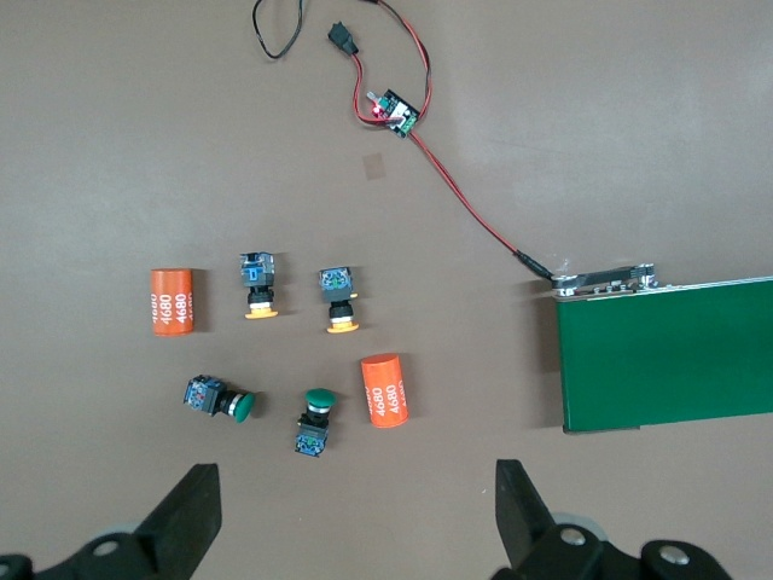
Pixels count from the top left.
The left/right displacement of the orange cylinder @ 389,388 relative to the tool tip is 9 mm right.
Along where the gripper points, the separation between its tips and the green-capped button @ 315,422 is 409 mm.
The arm's lateral step to align the jaws with the green-capped button @ 315,422 is 83 mm left.
In the gripper's forward direction, the gap from the tips to the orange cylinder @ 389,388 measures 387 mm.
